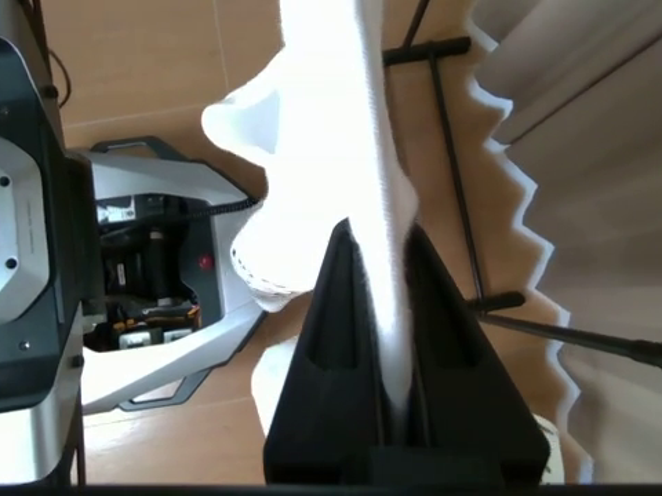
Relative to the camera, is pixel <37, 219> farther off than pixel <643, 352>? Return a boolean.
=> false
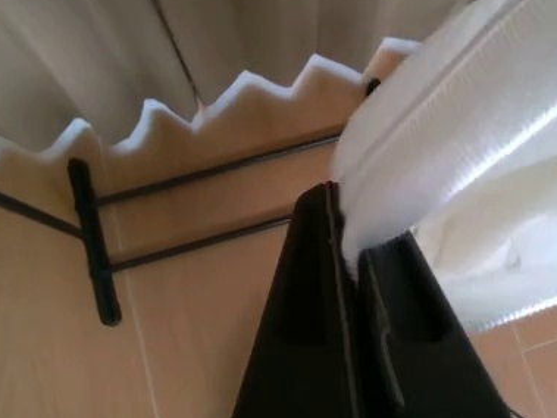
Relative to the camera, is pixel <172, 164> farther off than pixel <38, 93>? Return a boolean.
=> true
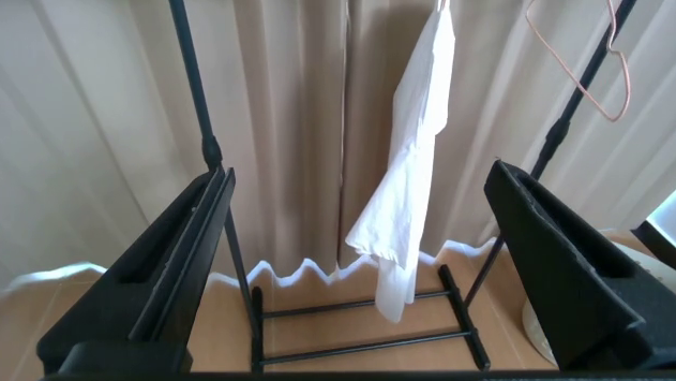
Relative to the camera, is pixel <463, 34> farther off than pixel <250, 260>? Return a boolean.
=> false
